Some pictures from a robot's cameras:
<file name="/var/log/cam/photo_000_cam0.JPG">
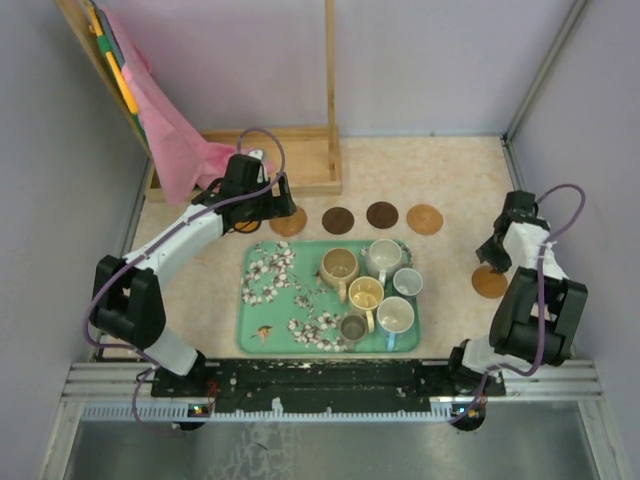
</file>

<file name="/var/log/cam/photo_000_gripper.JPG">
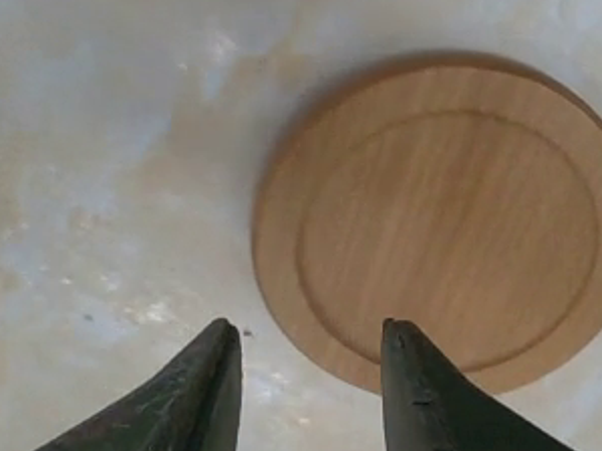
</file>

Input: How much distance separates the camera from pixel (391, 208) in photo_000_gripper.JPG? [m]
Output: 0.182 meters.
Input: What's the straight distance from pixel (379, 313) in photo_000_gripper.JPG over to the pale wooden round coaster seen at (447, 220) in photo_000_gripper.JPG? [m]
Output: 0.030 meters.
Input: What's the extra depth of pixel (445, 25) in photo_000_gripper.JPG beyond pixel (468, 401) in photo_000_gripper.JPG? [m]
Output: 0.065 meters.
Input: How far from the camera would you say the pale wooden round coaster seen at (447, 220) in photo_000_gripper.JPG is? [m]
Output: 0.183 meters.
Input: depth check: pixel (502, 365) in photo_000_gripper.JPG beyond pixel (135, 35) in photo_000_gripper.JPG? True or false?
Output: True.
